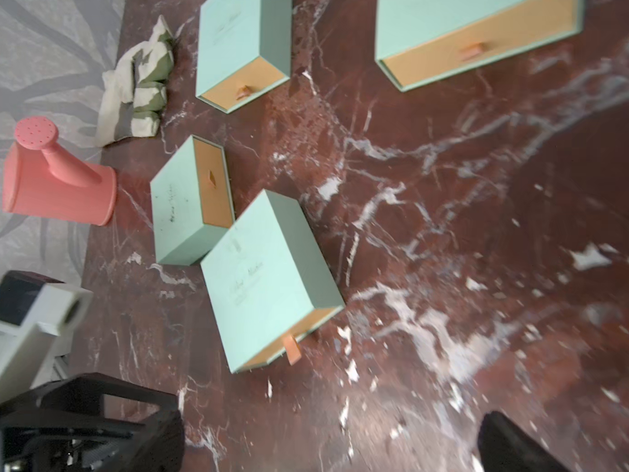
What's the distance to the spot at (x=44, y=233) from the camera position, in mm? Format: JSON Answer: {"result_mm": 608}
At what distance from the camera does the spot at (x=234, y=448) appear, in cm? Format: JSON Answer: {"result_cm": 26.9}
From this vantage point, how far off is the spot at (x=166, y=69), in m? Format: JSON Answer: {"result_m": 0.432}
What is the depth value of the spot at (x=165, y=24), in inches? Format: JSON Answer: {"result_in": 16.7}
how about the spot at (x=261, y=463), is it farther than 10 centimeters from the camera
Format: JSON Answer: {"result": true}
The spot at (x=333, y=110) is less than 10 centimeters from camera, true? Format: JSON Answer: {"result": false}
